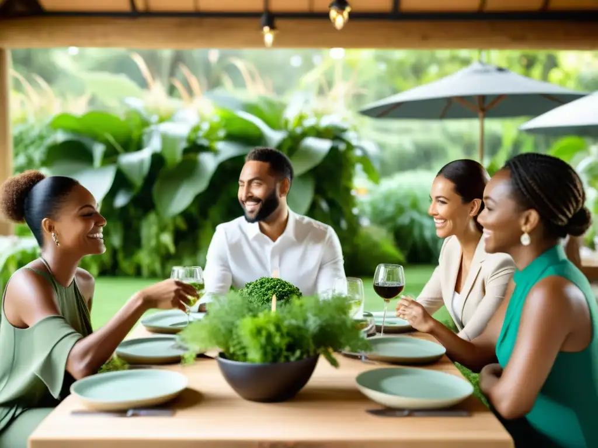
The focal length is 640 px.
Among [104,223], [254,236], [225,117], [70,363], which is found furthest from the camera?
[225,117]

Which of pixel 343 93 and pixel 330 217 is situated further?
pixel 343 93

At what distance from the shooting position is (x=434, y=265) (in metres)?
7.86

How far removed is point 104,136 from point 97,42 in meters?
1.14

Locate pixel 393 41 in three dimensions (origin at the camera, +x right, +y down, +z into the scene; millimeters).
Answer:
(806, -1564, 5473)

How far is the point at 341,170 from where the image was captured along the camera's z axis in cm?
652

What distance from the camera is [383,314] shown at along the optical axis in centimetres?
235

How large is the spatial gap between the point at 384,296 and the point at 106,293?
4.41 metres

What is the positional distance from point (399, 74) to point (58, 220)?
11.9 m

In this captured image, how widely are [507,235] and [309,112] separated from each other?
587 cm

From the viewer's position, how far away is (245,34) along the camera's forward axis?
546 cm

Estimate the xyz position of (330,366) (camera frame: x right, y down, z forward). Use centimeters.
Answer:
(9, 39, 177)

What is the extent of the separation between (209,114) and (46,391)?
5518mm

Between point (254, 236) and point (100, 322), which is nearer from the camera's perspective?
point (254, 236)

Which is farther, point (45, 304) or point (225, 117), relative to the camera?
point (225, 117)

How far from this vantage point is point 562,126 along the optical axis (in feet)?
15.4

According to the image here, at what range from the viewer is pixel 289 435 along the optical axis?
127cm

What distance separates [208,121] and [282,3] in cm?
158

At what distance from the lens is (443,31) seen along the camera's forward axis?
5.43 metres

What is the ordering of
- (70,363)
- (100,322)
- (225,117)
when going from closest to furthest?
1. (70,363)
2. (100,322)
3. (225,117)

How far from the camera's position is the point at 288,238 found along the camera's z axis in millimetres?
3035

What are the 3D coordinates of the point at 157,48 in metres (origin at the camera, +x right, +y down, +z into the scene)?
(-1.25, -1.56, 5.67)

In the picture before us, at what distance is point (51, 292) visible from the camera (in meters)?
1.80
